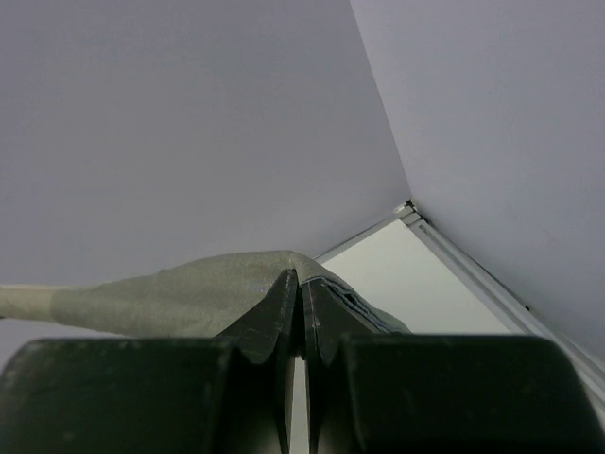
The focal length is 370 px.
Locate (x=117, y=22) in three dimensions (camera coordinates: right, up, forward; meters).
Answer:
(-0.246, 0.275, 0.499)

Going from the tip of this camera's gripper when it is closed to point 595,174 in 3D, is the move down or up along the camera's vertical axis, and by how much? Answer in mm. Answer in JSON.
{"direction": "up", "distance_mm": 66}

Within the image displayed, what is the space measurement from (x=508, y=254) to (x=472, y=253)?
0.403 ft

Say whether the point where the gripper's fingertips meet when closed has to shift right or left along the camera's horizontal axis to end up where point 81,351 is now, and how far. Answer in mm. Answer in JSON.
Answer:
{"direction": "left", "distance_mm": 20}

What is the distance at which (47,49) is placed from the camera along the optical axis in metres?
0.492

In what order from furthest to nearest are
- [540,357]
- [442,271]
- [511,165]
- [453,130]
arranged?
1. [442,271]
2. [453,130]
3. [511,165]
4. [540,357]

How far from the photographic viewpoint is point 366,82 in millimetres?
657

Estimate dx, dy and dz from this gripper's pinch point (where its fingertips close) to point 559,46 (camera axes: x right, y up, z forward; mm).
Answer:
(207, 163, 144)

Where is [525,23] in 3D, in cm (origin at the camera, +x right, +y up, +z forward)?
(19.0, 17.0, 31.0)

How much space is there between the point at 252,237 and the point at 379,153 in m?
0.310

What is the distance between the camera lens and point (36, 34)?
0.481 meters

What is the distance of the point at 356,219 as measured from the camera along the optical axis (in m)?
0.832

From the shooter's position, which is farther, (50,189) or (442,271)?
(442,271)

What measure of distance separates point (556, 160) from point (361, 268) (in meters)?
0.441

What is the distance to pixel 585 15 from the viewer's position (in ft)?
0.863

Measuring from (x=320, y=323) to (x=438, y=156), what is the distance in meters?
0.577

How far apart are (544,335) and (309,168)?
1.538 ft

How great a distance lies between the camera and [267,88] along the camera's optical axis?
2.001 feet

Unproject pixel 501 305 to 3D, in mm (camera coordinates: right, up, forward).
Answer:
(322, -126, 587)

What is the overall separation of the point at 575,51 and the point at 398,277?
1.572 feet

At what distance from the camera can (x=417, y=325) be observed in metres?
0.617

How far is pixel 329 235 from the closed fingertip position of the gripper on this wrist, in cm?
68.9

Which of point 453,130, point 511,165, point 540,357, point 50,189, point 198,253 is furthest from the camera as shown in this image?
point 198,253

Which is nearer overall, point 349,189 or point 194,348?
point 194,348

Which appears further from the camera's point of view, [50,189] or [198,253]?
[198,253]

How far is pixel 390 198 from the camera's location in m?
0.827

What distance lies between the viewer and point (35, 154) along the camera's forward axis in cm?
55.9
